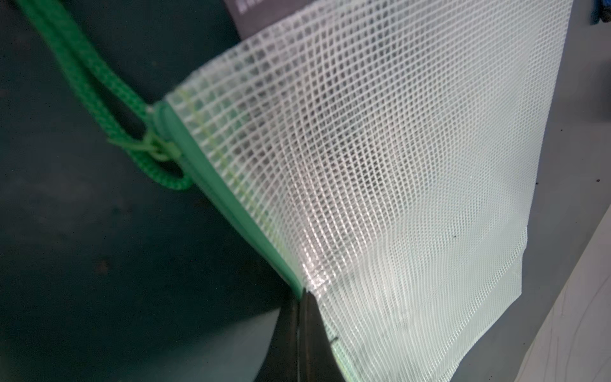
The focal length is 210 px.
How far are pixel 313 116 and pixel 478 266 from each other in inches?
7.52

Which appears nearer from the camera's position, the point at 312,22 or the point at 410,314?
the point at 312,22

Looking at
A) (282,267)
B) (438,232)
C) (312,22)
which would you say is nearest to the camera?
(312,22)

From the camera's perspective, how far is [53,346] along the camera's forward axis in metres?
0.060

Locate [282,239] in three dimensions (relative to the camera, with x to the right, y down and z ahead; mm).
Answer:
(-8, 19, 82)

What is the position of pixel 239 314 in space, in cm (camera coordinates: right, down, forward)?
(-2.6, 4.8, 8.6)

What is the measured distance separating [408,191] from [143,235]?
11.0cm

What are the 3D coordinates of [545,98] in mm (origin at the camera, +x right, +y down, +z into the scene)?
(170, -58, 150)

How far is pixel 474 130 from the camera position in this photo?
0.394 feet

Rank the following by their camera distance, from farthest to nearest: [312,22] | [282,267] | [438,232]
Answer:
[438,232] → [282,267] → [312,22]

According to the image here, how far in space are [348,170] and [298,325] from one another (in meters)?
0.059

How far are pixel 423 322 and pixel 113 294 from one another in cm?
18.3

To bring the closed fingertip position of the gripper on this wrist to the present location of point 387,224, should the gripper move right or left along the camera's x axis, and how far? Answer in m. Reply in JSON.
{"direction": "right", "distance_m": 0.042}

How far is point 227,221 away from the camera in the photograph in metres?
0.073

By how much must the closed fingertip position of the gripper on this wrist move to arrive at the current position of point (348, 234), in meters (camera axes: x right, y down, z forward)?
(0.020, -0.030, 0.003)

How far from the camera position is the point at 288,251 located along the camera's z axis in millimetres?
85

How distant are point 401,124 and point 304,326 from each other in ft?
0.275

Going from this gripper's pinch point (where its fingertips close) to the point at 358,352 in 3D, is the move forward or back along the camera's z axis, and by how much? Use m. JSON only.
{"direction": "forward", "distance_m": 0.034}

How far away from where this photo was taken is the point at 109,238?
5.9 cm

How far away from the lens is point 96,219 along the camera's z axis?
0.057m

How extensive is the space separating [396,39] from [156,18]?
74mm

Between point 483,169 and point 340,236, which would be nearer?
point 340,236

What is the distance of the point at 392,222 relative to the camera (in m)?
0.110

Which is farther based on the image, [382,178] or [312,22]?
[382,178]

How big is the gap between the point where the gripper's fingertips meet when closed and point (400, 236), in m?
0.063

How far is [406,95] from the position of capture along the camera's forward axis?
0.287ft

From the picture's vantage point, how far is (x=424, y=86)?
0.090m
